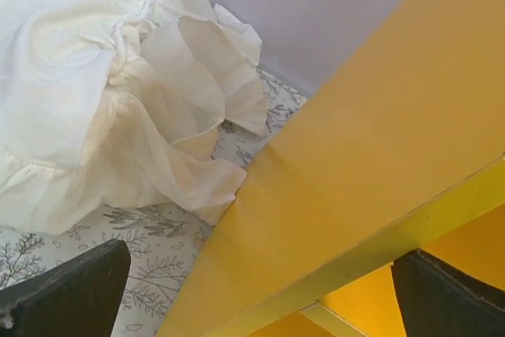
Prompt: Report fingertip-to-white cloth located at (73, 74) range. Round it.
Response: My estimate: 0.20 m.

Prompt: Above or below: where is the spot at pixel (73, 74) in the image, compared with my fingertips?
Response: The spot at pixel (73, 74) appears above the fingertips in the image.

